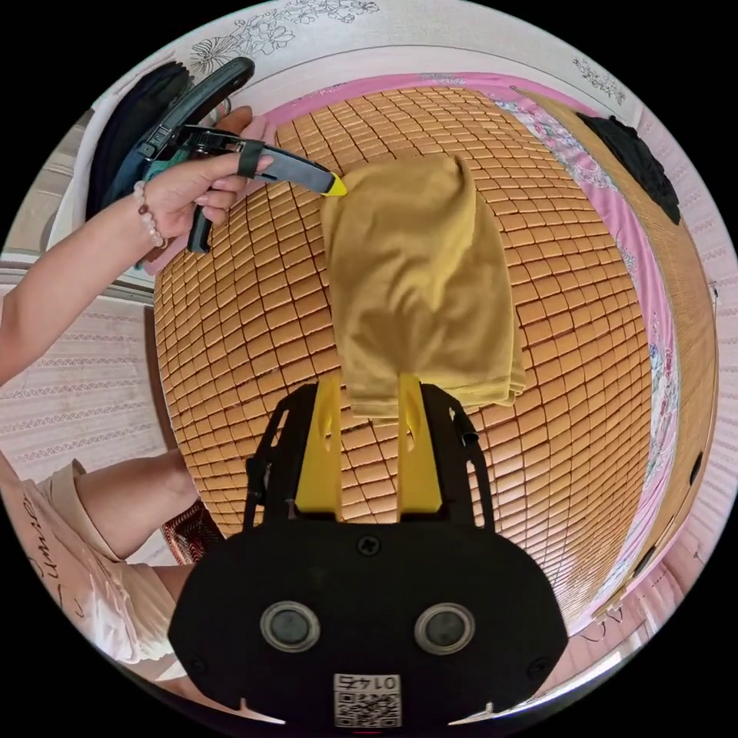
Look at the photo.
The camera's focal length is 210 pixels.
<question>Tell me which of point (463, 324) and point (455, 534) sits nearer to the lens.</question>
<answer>Point (455, 534).</answer>
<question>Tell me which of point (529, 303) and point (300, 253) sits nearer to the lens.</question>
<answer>Point (529, 303).</answer>
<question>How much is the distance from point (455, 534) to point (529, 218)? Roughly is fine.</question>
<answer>Around 33cm.</answer>
